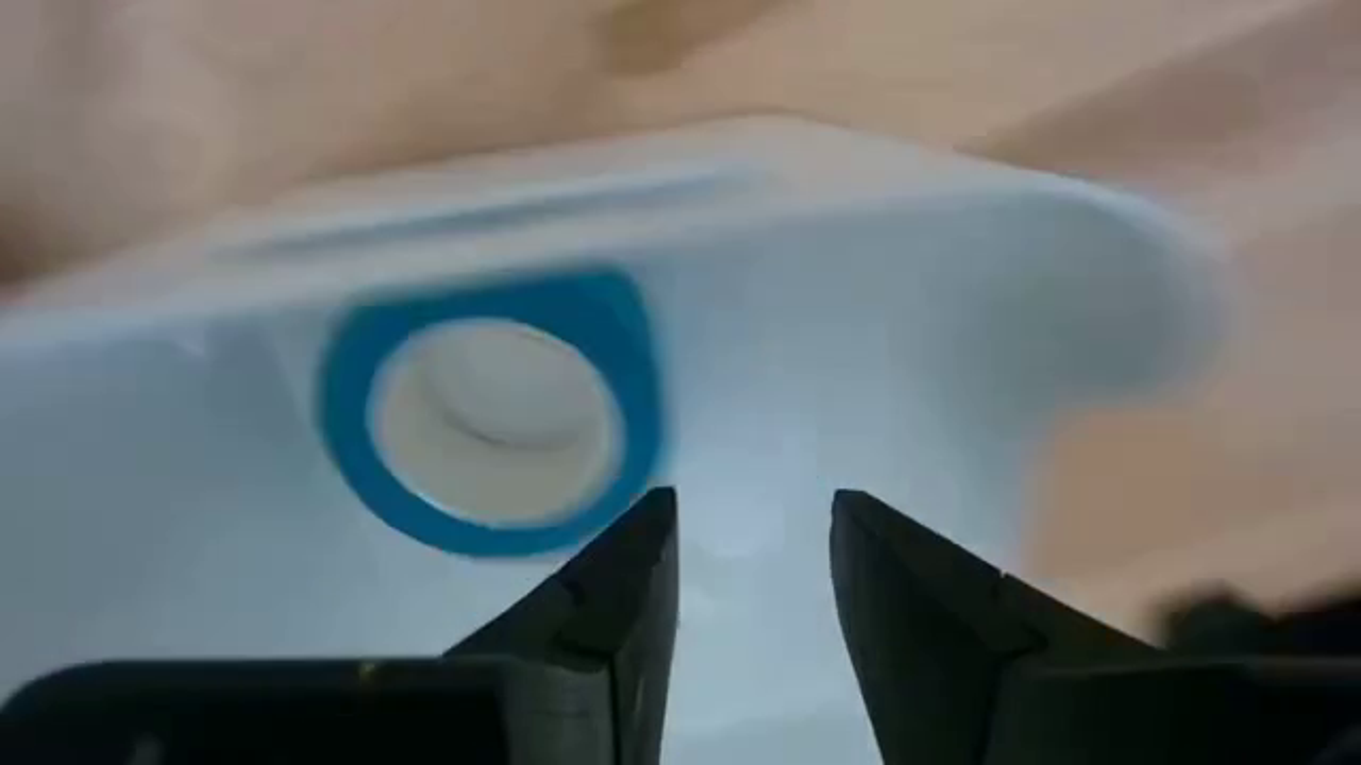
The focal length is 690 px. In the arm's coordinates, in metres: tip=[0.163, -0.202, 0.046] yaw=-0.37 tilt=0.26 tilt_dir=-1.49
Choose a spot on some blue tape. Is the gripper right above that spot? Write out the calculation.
Blue tape: at (583, 307)
Spot straight below the gripper: (707, 356)
Error right in the image ≈ -0.026 m
Error up in the image ≈ 0.014 m
Image right, in the arm's axes = (cos(yaw), sin(yaw)) = (cos(-0.37), sin(-0.37)) = (0.932, -0.362)
Image up, in the arm's axes = (-sin(yaw), cos(yaw)) = (0.362, 0.932)
Move = error right × image right + error up × image up = -0.026 × (0.932, -0.362) + 0.014 × (0.362, 0.932) = (-0.019, 0.022) m
New position = tip + move = (0.163, -0.202) + (-0.019, 0.022) = (0.144, -0.180) m
Distance to move = √((-0.019)² + 0.022²) = 0.029 m
Lined up (within 0.02 m)? 0.029 ≥ 0.02, so no
